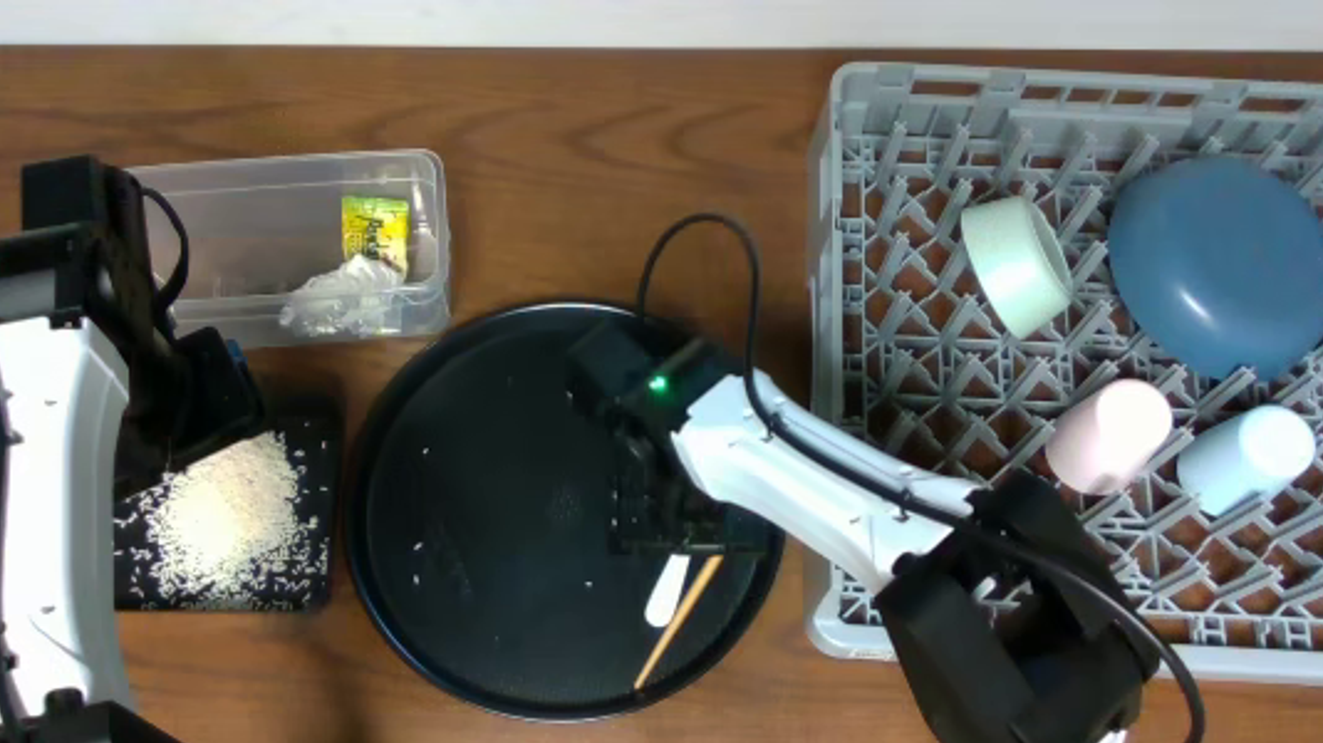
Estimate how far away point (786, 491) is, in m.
0.56
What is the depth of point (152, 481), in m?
0.72
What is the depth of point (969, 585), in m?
0.52
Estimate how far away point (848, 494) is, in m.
0.54
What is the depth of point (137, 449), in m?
0.67
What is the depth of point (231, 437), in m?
0.69
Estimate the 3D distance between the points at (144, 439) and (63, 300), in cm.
17.1
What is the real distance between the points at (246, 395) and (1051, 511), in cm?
45.6
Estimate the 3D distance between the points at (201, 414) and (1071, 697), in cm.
49.6
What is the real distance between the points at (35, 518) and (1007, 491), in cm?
40.3
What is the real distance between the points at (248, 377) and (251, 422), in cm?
2.9
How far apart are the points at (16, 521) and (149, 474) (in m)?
0.29
